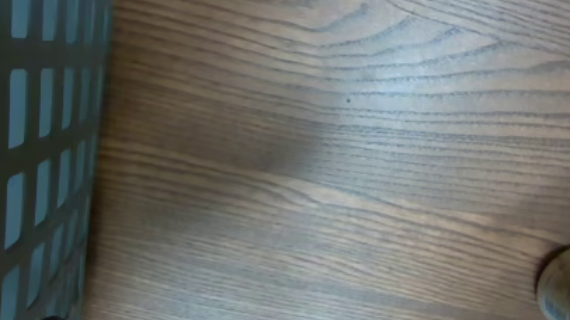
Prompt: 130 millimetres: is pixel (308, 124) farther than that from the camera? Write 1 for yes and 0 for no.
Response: 1

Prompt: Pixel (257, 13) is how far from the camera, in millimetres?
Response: 291 millimetres

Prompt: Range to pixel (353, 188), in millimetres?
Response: 313 millimetres

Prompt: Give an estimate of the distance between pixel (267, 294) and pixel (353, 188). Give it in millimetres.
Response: 99 millimetres

